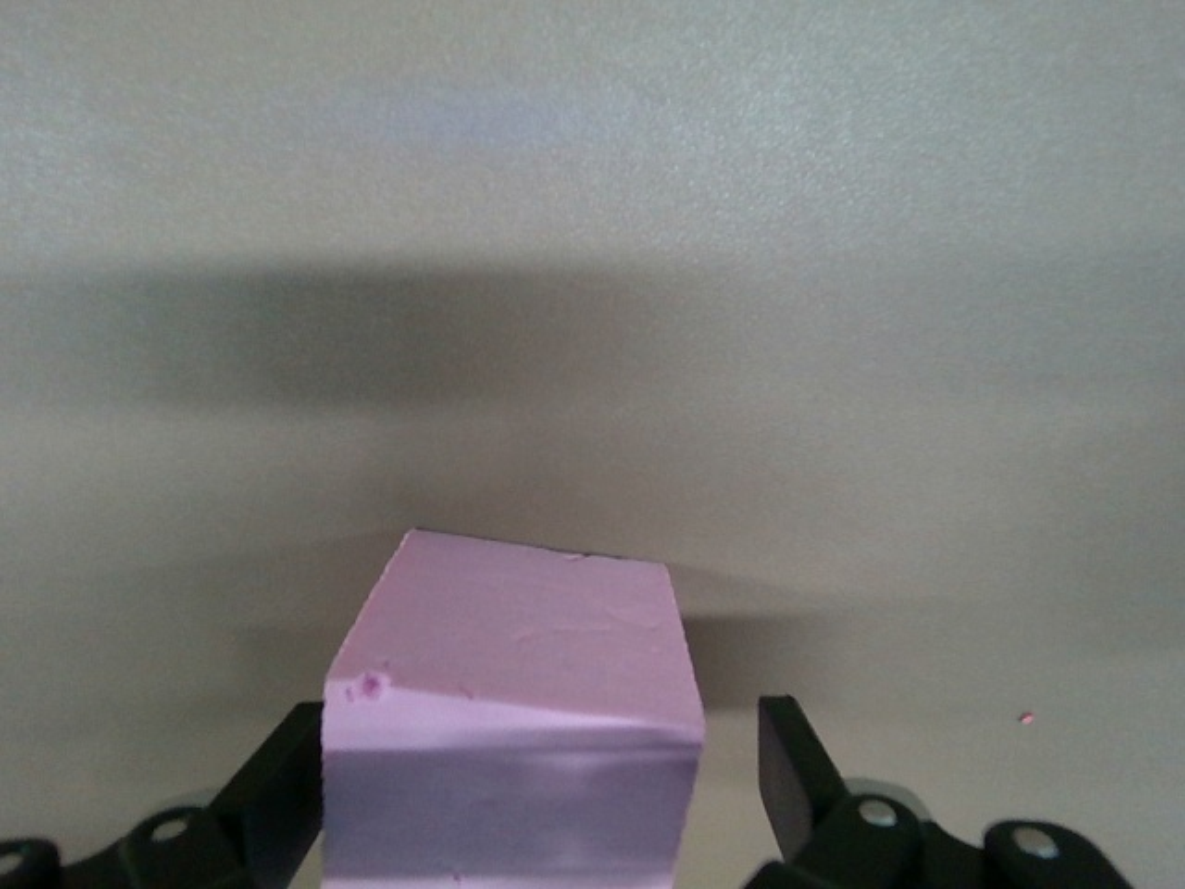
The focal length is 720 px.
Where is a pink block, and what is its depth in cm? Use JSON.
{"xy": [511, 732], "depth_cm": 11.2}
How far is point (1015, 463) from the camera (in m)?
0.162
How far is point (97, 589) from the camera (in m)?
0.169
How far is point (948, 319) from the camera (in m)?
0.152
